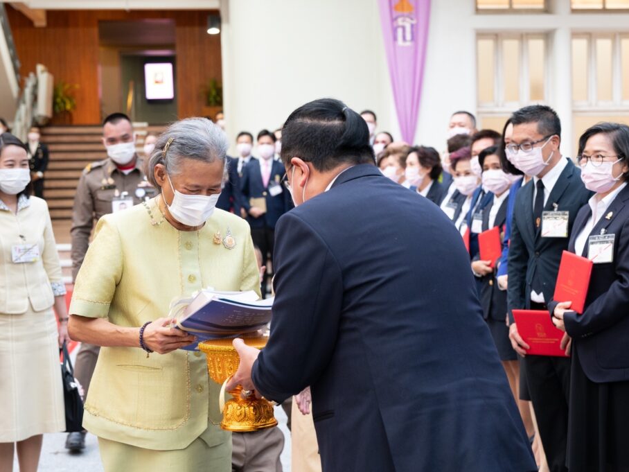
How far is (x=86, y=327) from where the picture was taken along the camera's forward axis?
232 cm

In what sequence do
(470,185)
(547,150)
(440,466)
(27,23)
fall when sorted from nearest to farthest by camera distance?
1. (440,466)
2. (547,150)
3. (470,185)
4. (27,23)

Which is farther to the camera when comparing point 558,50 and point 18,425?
point 558,50

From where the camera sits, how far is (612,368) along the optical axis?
11.3ft

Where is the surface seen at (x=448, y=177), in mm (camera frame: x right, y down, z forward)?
(1023, -450, 6545)

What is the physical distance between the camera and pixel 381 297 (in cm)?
181

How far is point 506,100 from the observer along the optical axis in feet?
39.4

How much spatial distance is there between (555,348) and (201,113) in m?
19.8

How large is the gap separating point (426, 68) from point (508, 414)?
34.2ft

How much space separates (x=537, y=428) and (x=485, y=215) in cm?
126

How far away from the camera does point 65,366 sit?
4.25 m

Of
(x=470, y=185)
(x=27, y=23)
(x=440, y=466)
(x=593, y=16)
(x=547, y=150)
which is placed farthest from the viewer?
(x=27, y=23)

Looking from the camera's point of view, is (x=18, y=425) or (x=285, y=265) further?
(x=18, y=425)

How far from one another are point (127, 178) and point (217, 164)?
2757 mm

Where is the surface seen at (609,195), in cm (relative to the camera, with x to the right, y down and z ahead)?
(123, -17, 358)

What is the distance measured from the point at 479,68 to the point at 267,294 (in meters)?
4.55

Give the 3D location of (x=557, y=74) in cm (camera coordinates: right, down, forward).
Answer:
(330, -219, 1166)

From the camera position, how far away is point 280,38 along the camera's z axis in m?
13.1

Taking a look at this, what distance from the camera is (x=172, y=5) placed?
50.5 ft

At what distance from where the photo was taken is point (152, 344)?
221 centimetres

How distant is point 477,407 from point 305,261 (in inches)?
18.8

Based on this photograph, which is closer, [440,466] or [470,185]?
[440,466]

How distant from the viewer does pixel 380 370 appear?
1.80 metres
